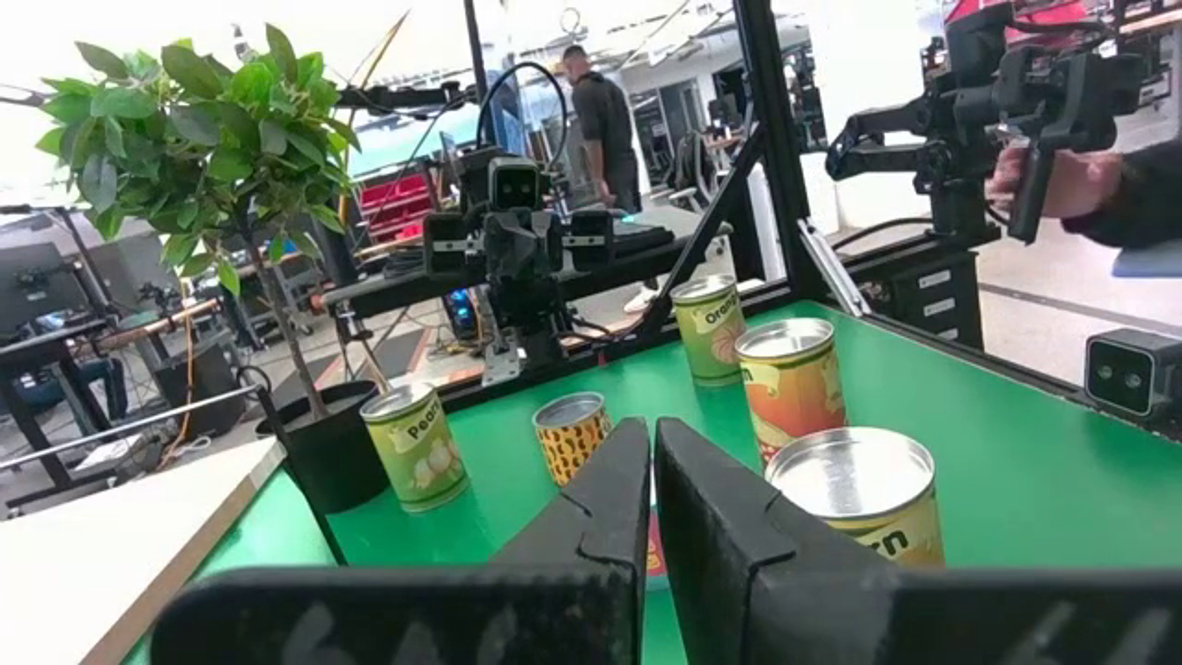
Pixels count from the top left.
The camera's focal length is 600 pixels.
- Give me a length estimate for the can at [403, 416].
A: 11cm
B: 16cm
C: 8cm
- A: 11cm
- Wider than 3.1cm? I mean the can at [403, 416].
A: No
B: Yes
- B: Yes
